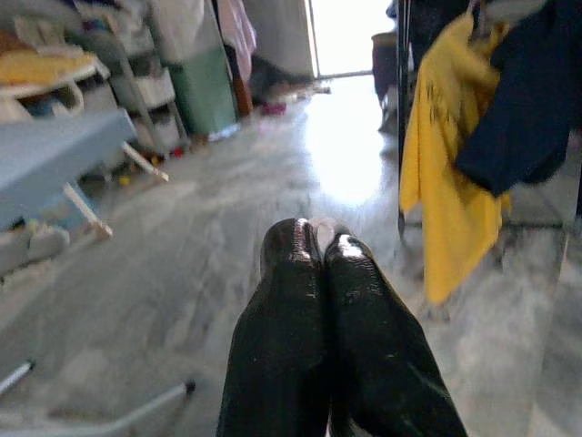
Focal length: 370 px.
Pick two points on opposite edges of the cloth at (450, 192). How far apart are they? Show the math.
Real size: about 58.4 cm
Edges: (449, 294), (453, 21)
Size in pixels = sqrt((453 - 449)^2 + (294 - 21)^2) = 273 px
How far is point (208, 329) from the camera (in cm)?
113.4
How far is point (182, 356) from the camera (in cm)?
106.7
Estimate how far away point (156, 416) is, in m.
0.926
